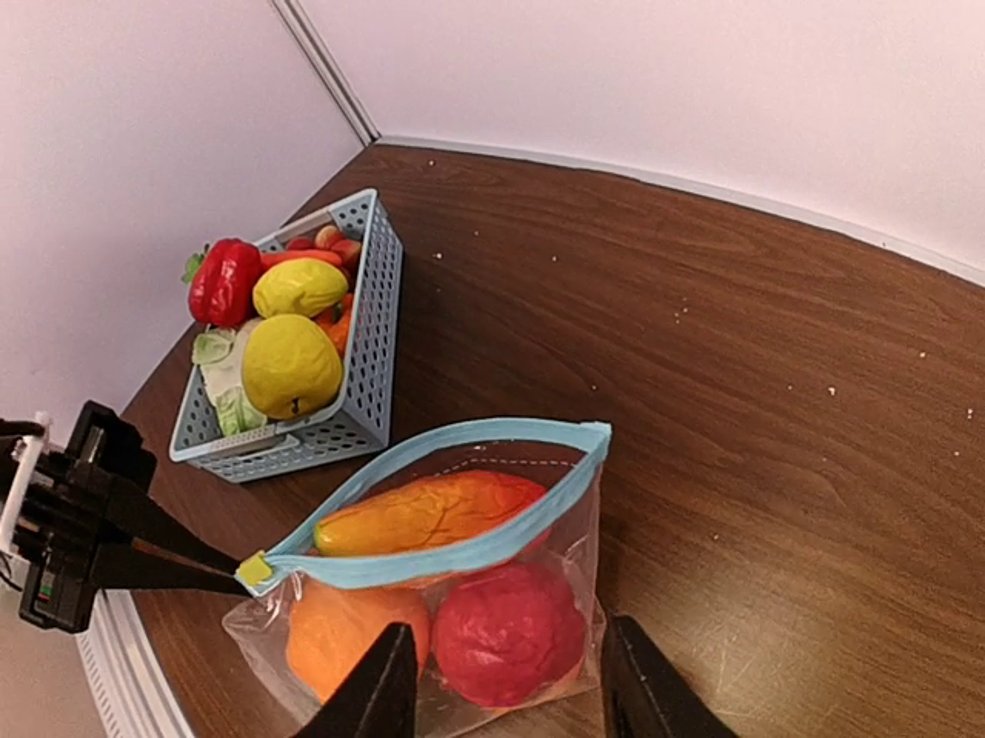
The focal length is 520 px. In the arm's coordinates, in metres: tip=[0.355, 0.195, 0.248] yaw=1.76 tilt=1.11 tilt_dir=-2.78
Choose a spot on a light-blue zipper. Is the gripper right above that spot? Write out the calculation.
Light-blue zipper: pixel (354, 572)
Where the gripper would land: (639, 684)
Offset right in the picture ≈ -0.076 m
Offset up in the picture ≈ 0.035 m
Picture right, in the arm's axes = (cos(yaw), sin(yaw)) = (cos(1.76), sin(1.76)) = (-0.188, 0.982)
Picture up, in the arm's axes = (-sin(yaw), cos(yaw)) = (-0.982, -0.188)
Move = offset right × picture right + offset up × picture up = -0.076 × (-0.188, 0.982) + 0.035 × (-0.982, -0.188) = (-0.020, -0.081) m
Goal = tip + move = (0.355, 0.195) + (-0.020, -0.081) = (0.335, 0.114) m
Length of the move = √((-0.020)² + (-0.081)²) = 0.083 m
Lined up (within 0.02 m)? 0.083 ≥ 0.02, so no
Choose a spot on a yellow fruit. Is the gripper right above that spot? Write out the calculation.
Yellow fruit: pixel (293, 365)
Where the gripper would land: (639, 684)
Offset right in the picture ≈ -0.190 m
Offset up in the picture ≈ 0.199 m
Picture right, in the arm's axes = (cos(yaw), sin(yaw)) = (cos(1.76), sin(1.76)) = (-0.188, 0.982)
Picture up, in the arm's axes = (-sin(yaw), cos(yaw)) = (-0.982, -0.188)
Move = offset right × picture right + offset up × picture up = -0.190 × (-0.188, 0.982) + 0.199 × (-0.982, -0.188) = (-0.160, -0.224) m
Goal = tip + move = (0.355, 0.195) + (-0.160, -0.224) = (0.195, -0.029) m
Length of the move = √((-0.160)² + (-0.224)²) = 0.275 m
Lined up (within 0.02 m)? 0.275 ≥ 0.02, so no
